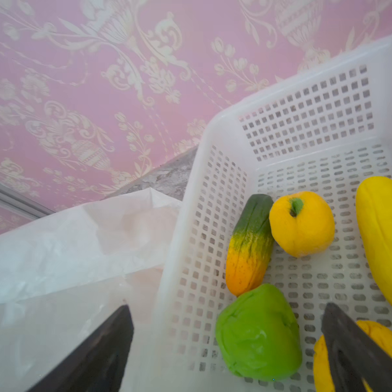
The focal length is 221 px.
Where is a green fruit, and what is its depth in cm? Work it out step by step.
Position in the image: (260, 334)
Edges: (222, 356), (296, 321)
Apparent span = sqrt((296 - 222)**2 + (356 - 321)**2) = 82 px
Real span ~ 7.2 cm
Depth = focal length * real span / apparent span = 221 * 7.2 / 82 = 19.4 cm
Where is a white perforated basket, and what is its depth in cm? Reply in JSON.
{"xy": [317, 112], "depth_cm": 28.9}
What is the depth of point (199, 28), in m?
0.39
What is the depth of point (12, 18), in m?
0.37
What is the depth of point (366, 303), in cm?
20.6
